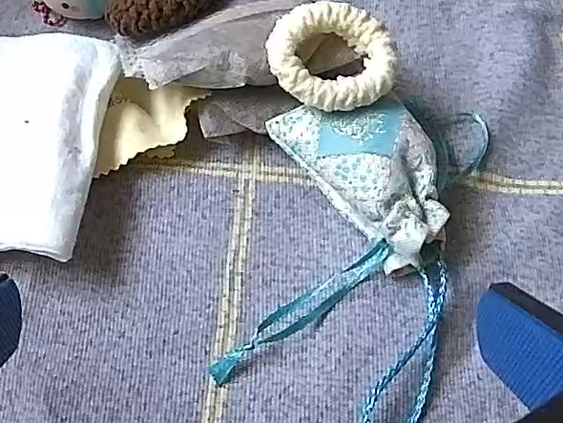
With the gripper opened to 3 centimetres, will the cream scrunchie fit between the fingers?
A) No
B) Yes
A
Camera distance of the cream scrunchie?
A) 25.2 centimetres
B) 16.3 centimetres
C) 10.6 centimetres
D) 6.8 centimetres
A
